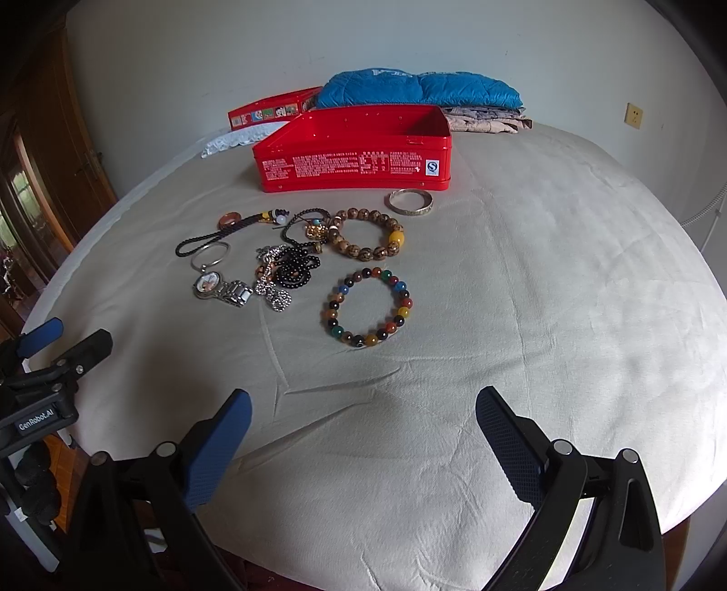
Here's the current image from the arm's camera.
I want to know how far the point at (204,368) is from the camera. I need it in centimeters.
17.7
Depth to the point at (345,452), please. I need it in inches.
5.4
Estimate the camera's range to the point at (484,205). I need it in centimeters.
27.8
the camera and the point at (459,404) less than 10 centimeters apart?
No
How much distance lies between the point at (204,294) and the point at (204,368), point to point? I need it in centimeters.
7.7
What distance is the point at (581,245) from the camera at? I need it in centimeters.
22.9
